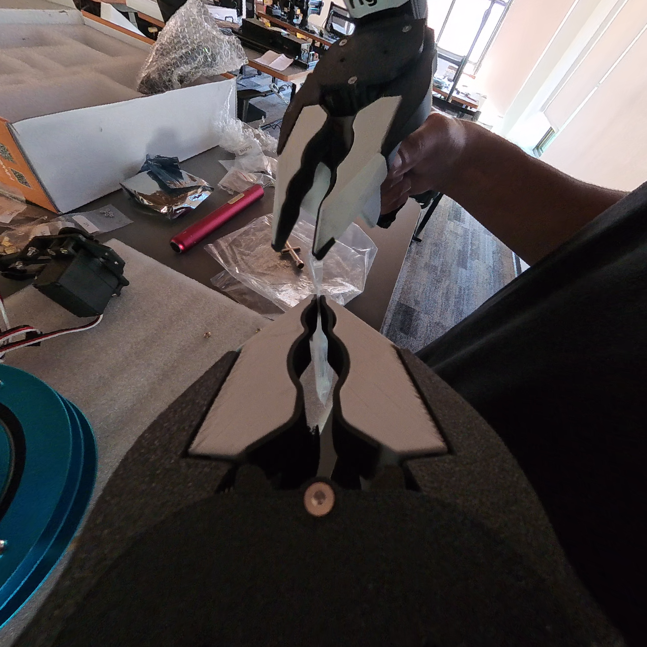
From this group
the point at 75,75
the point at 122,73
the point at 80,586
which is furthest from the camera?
the point at 122,73

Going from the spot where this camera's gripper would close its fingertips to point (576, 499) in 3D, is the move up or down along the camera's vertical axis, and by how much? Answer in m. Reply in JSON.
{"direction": "down", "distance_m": 0.101}

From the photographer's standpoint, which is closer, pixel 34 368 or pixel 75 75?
pixel 34 368

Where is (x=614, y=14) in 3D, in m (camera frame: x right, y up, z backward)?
(3.321, 3.529, -3.102)

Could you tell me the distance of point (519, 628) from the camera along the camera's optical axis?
1.49 inches

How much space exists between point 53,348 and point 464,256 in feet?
9.308

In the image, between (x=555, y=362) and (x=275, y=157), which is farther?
(x=275, y=157)

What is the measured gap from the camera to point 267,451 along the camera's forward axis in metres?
0.066

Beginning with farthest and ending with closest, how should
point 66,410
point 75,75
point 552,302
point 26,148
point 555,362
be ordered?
point 75,75
point 26,148
point 552,302
point 555,362
point 66,410

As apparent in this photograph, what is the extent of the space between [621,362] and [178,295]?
327 millimetres

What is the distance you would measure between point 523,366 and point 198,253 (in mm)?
323

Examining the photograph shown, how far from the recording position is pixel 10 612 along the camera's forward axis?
10.7 centimetres

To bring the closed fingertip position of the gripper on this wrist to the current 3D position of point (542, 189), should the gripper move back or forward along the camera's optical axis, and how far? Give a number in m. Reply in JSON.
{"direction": "forward", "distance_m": 0.108}

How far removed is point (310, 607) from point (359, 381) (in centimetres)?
5.1

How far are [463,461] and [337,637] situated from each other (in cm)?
4.1

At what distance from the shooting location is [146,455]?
6.3cm

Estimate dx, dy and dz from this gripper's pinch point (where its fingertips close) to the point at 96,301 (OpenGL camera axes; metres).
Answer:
(-0.183, 0.004, -0.066)

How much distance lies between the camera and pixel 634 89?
222.3 centimetres

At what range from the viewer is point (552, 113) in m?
3.560

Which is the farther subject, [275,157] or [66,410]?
[275,157]

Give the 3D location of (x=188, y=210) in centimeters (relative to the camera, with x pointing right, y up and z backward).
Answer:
(-16.9, 14.2, -34.1)

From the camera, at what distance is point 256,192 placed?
37.7 centimetres

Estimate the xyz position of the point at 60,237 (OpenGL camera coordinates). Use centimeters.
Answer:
(-20.0, 6.6, -20.7)

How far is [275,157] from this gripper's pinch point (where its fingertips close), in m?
0.445

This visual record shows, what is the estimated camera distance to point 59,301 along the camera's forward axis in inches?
8.11

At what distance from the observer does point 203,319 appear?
256 millimetres

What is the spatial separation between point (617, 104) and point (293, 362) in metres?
3.881
